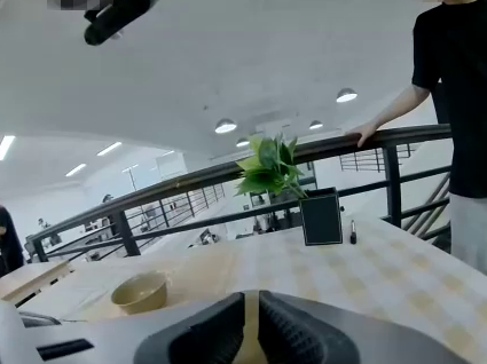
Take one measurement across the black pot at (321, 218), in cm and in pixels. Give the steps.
Actual size ≈ 8.6 cm
Opposite edges: (301, 219), (340, 215)
Size in pixels = √((340 − 301)² + (219 − 215)²) = 39 px
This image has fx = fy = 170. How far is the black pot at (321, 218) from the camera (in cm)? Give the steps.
Depth = focal length × actual size ÷ size in pixels = 170 × 8.6 ÷ 39 = 37.5 cm
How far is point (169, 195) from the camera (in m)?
0.78
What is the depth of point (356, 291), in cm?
21.5
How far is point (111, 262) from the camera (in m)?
0.59
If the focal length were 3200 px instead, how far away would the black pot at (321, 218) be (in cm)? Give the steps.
Depth = focal length × actual size ÷ size in pixels = 3200 × 8.6 ÷ 39 = 705.6 cm
